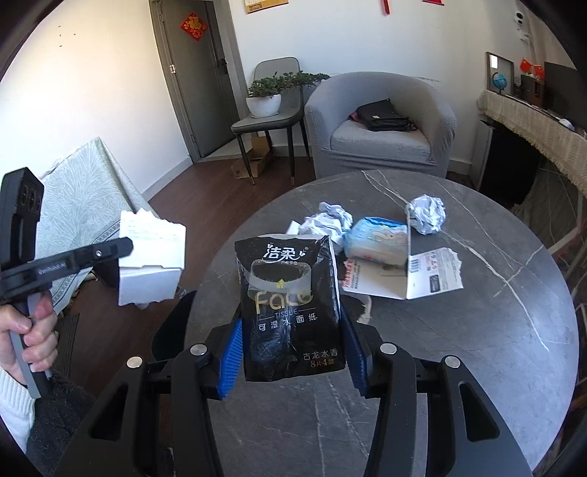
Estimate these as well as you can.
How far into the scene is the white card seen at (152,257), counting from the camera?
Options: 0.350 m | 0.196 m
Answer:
0.196 m
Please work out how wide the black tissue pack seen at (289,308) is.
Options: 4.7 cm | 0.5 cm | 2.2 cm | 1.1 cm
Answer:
4.7 cm
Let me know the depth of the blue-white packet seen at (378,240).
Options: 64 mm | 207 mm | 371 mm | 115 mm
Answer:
207 mm
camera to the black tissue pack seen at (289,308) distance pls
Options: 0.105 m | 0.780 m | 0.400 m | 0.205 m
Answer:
0.105 m
